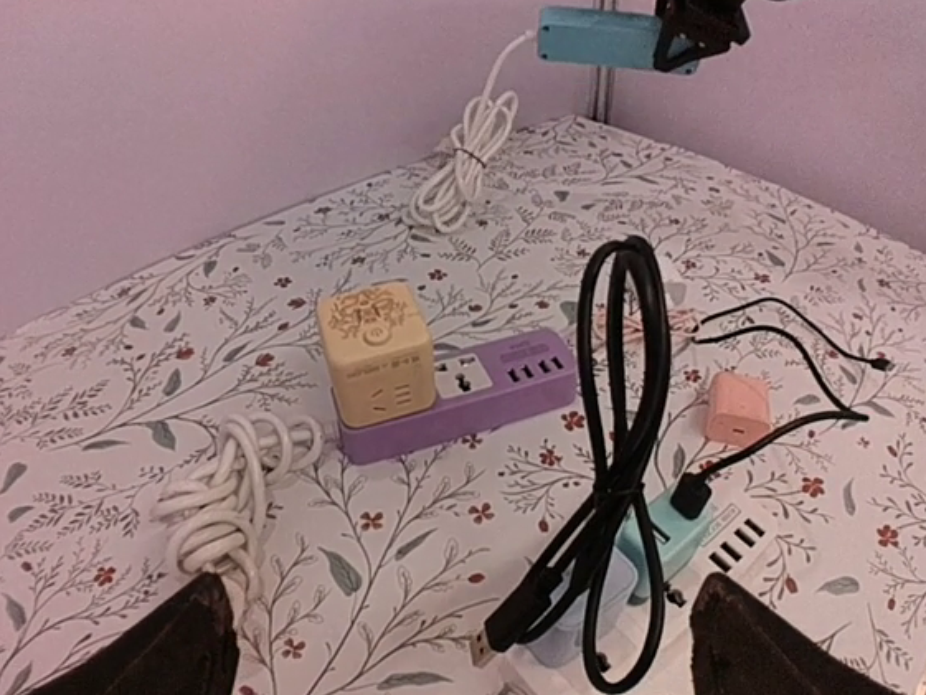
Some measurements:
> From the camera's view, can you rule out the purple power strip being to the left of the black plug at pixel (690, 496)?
no
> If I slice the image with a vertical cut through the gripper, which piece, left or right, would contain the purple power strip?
right
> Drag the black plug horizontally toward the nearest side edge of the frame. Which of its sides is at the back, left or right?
left
